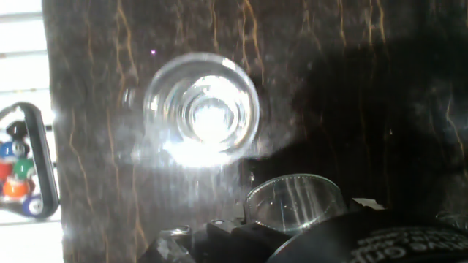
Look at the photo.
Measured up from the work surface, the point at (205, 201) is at 0.0 inches.
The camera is 15.3 inches above the work surface.
